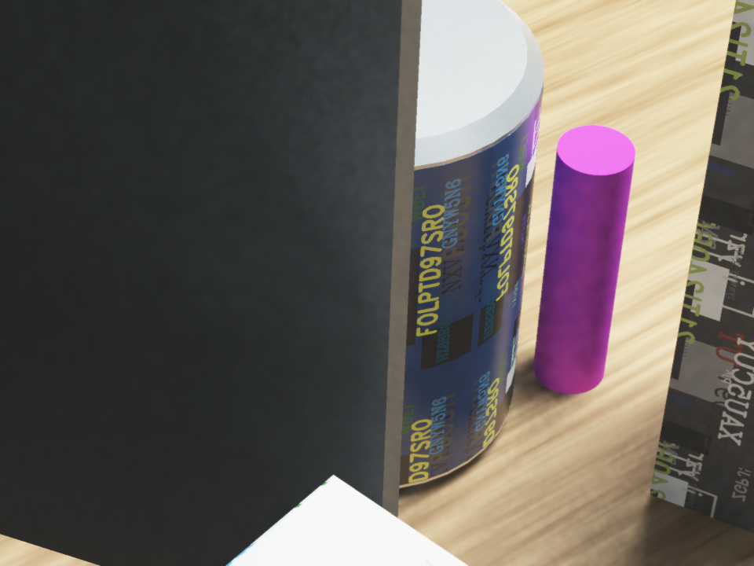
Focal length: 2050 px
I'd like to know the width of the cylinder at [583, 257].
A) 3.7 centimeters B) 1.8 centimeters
B) 1.8 centimeters
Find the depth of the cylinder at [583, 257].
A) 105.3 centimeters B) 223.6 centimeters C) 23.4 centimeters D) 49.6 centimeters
D) 49.6 centimeters
